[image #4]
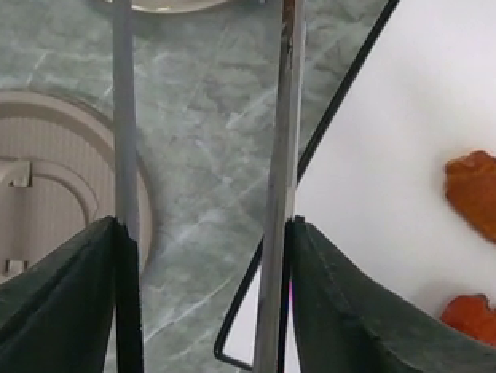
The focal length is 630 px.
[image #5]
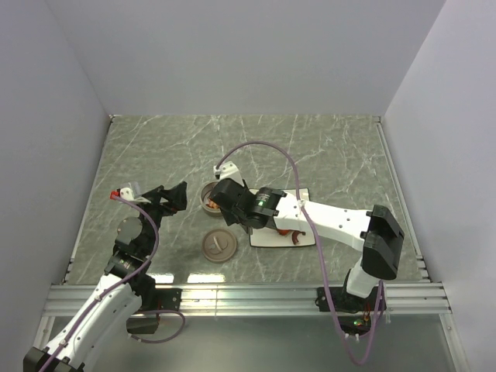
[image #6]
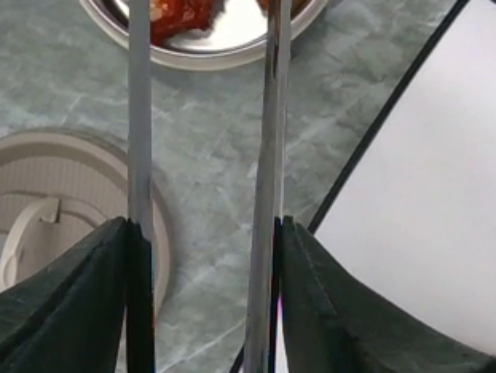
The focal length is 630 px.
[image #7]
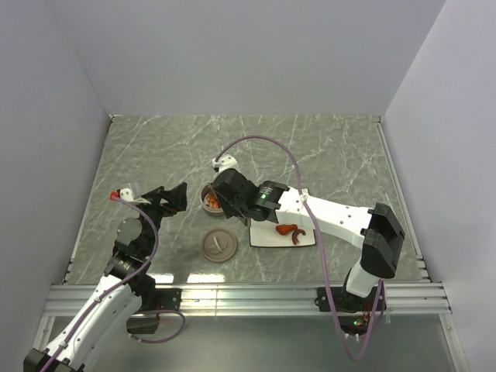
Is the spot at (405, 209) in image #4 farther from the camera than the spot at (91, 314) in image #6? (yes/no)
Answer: yes
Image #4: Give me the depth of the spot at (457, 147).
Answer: 285 mm
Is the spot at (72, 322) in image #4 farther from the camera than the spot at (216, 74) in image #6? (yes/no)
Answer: no
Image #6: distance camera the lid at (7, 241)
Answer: 256 mm
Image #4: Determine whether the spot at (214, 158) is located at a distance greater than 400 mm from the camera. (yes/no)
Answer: no
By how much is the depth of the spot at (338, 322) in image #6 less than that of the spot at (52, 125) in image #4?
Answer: 181 mm
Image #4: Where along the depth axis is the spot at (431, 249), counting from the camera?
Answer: 292 mm
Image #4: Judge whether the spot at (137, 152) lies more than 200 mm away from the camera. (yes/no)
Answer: yes
